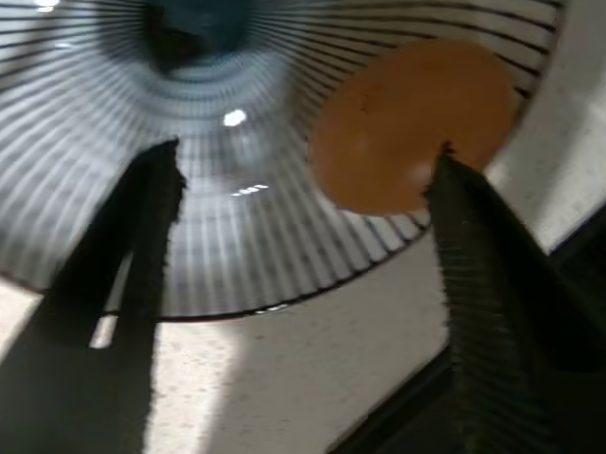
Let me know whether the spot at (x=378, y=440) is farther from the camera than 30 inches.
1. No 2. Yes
1
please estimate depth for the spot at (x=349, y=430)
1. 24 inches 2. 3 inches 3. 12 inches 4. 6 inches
3
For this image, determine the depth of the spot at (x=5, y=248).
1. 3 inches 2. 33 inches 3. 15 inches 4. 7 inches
4
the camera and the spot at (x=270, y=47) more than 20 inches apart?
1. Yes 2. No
2
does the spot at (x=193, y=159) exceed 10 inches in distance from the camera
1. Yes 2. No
2
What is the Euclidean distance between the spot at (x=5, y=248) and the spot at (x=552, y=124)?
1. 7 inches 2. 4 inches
1
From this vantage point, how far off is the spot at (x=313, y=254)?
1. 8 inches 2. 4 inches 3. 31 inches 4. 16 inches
1
